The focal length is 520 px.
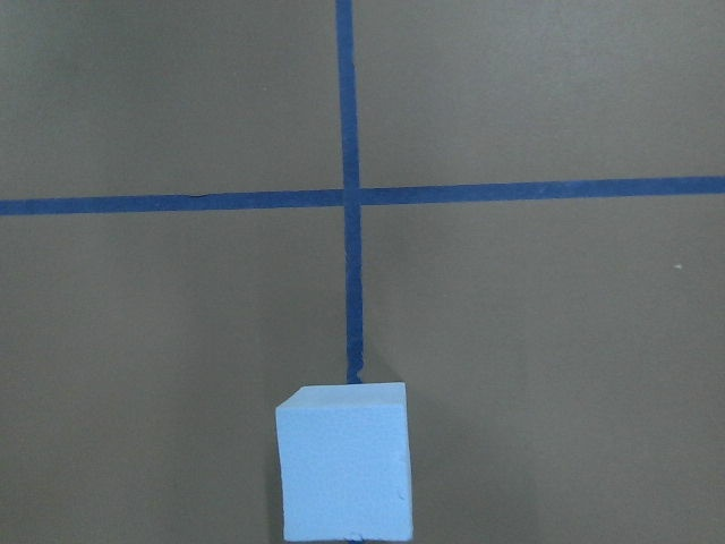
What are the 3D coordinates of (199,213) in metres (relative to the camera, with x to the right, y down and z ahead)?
(-0.097, -0.034, 0.312)

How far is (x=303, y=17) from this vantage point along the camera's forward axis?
313mm

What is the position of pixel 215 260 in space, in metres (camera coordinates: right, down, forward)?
(-0.087, -0.006, 0.310)

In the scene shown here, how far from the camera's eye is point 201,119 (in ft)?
1.030

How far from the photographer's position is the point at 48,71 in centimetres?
32.4

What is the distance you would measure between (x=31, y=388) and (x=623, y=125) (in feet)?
1.248

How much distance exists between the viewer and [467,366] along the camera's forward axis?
0.293 metres

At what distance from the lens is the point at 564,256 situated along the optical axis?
0.958 feet

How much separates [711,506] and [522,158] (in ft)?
0.700

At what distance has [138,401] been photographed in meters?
0.309

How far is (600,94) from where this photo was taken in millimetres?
295

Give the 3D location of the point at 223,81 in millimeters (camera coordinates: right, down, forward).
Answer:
(-84, -114, 314)

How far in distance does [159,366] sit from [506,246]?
214mm

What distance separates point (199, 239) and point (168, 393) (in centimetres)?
9.3

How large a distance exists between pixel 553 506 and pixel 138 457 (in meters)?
0.238

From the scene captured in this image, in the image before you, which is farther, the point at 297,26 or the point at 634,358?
the point at 297,26

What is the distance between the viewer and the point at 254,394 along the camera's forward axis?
303 millimetres

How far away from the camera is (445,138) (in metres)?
0.301

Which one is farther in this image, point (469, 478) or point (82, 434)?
point (82, 434)

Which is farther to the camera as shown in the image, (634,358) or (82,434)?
(82,434)

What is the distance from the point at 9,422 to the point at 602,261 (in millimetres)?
361
